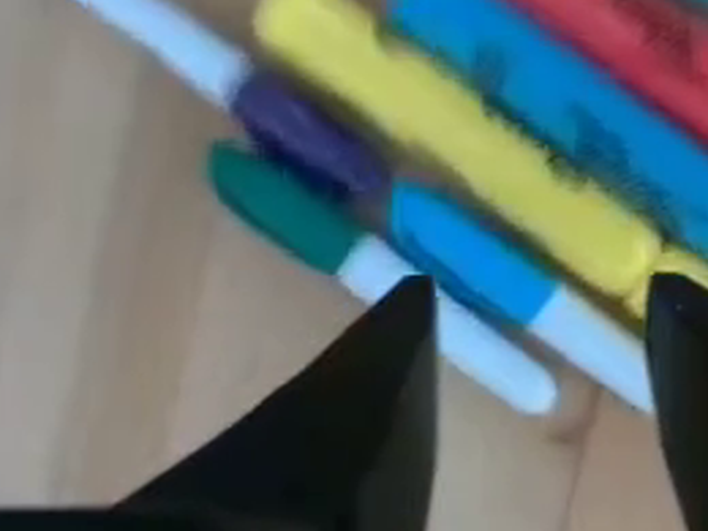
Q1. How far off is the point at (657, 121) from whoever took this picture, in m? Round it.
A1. Estimated at 0.16 meters.

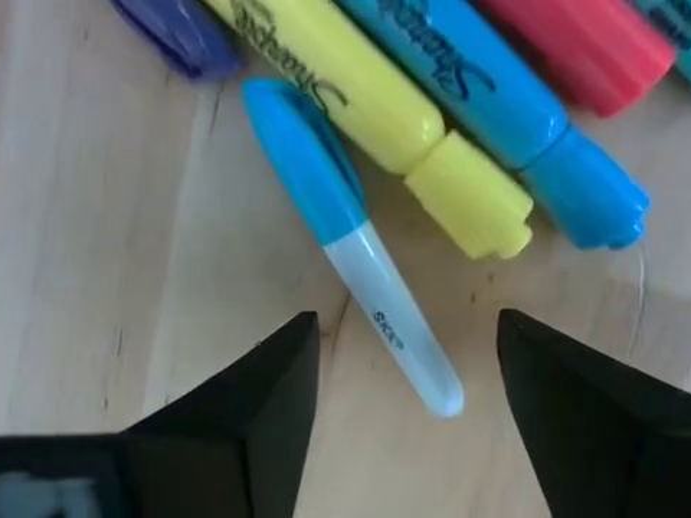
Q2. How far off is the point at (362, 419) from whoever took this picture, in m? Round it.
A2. Estimated at 0.12 meters.

